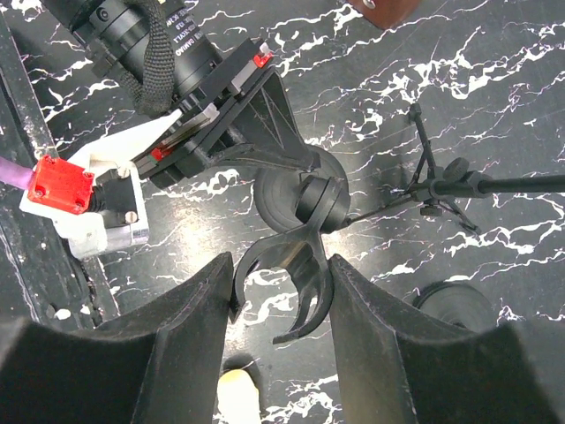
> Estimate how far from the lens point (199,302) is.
3.6 inches.
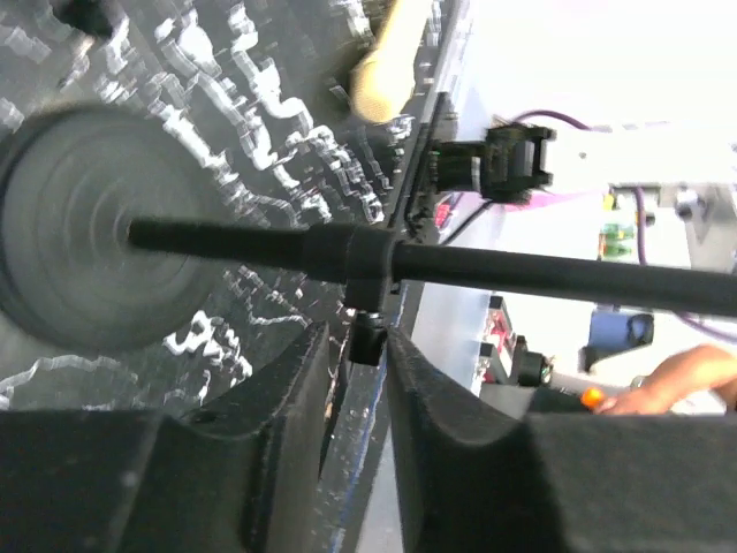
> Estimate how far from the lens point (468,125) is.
27.5 inches.
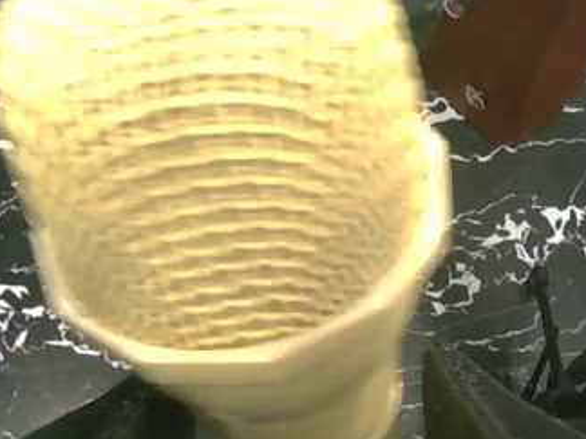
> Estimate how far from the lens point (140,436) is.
4.0 inches.
